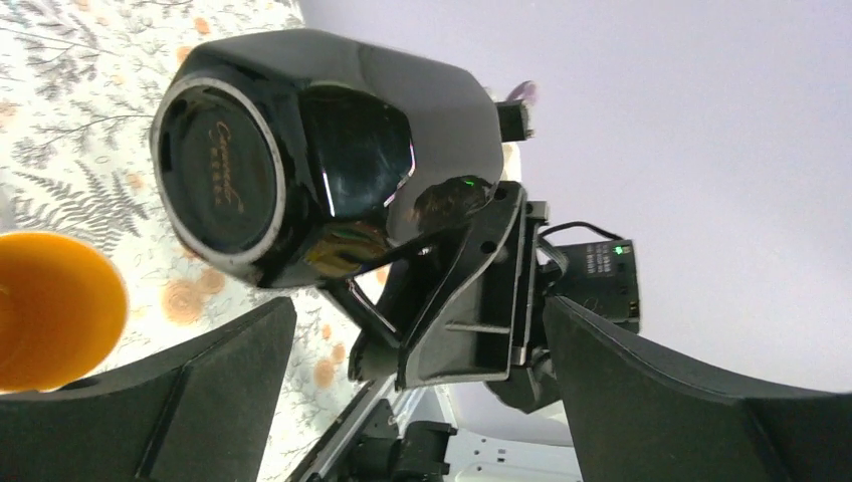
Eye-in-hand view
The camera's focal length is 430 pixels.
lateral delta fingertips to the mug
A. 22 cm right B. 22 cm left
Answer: B
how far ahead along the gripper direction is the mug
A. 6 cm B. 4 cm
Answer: A
